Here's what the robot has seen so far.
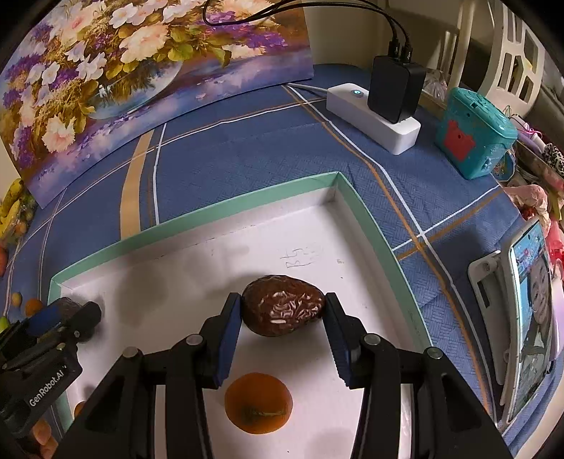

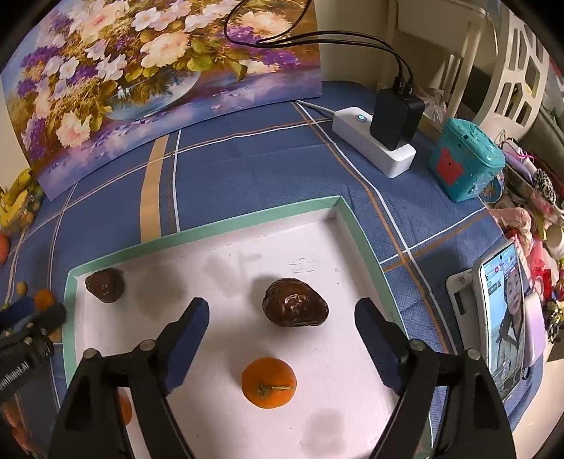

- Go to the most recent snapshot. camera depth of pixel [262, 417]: 114 mm
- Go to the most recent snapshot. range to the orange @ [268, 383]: 105 mm
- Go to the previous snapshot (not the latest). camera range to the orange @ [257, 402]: 78 mm
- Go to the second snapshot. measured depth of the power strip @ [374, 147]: 230 mm
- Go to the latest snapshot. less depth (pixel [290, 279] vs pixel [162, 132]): pixel [290, 279]
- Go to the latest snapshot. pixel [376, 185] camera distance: 222 mm
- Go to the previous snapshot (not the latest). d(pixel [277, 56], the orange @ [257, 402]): 392 mm
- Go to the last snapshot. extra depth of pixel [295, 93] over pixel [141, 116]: 58 mm
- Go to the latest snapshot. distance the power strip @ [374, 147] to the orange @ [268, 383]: 253 mm
